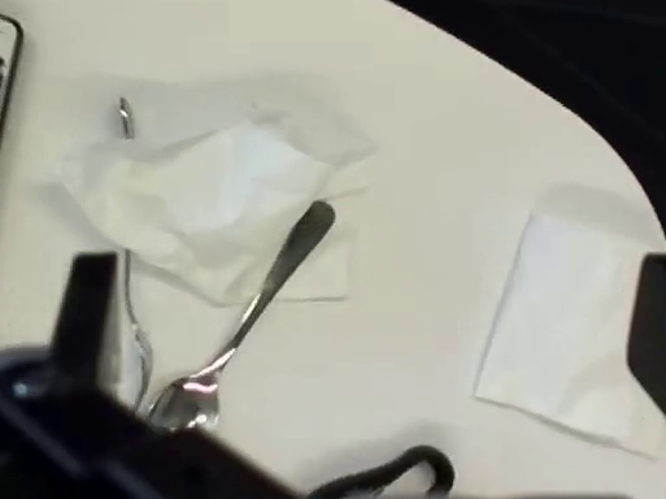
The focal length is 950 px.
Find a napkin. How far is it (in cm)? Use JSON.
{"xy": [553, 364], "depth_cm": 55.0}
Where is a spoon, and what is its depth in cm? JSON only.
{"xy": [183, 407], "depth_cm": 52.5}
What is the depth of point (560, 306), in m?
0.55
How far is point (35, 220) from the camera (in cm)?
53.3
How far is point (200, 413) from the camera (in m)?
0.53
